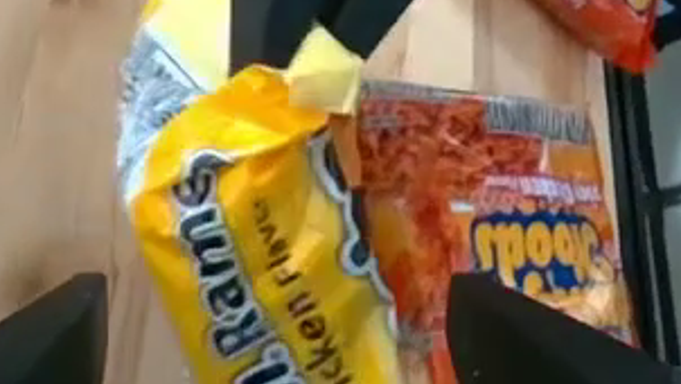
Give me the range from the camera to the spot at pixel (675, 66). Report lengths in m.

About 2.641 metres.

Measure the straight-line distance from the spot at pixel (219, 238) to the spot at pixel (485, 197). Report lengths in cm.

About 16.0 centimetres.

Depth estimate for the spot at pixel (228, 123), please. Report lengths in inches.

About 4.0 inches.

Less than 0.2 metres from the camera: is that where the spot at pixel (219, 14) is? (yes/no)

Yes.

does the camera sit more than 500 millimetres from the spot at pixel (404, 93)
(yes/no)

No.

